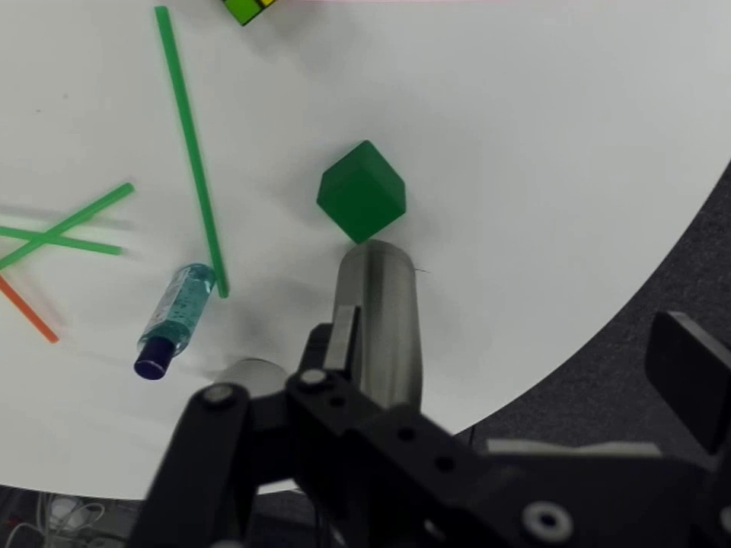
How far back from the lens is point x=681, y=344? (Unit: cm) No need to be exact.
14
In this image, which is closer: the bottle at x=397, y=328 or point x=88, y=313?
bottle at x=397, y=328
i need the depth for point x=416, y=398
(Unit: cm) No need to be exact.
35
